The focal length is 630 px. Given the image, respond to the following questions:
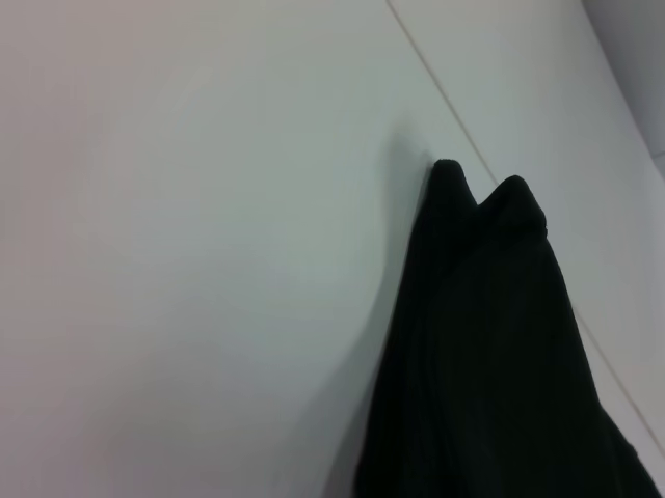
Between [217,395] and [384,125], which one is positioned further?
[384,125]

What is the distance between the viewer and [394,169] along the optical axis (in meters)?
0.269

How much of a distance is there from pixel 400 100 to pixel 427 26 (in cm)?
7.6

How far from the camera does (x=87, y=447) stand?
127 millimetres

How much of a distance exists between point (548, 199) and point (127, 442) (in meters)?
0.371

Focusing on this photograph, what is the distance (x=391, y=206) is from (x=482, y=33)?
8.86 inches

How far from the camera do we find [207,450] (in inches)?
5.93

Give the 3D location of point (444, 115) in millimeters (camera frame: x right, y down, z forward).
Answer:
(62, -71, 330)

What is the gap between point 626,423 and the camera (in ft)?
1.433

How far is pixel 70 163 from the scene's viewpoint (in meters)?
0.142

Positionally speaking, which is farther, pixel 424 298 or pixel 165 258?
pixel 424 298

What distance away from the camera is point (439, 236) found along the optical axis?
27.3 cm

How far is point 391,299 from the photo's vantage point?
0.779 ft

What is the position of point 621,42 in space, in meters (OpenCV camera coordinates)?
(0.386, -0.275, 0.834)

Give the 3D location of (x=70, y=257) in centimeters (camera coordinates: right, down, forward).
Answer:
(-5.4, 0.1, 13.5)

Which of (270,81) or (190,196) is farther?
(270,81)

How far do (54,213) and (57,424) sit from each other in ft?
0.144

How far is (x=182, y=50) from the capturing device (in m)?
0.182

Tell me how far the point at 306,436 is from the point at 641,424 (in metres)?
0.383

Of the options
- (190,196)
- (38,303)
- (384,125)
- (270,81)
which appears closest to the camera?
(38,303)

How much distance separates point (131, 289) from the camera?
0.146 metres

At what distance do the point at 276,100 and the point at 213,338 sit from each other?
90 millimetres

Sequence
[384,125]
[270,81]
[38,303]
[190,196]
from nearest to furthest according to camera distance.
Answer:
[38,303] → [190,196] → [270,81] → [384,125]
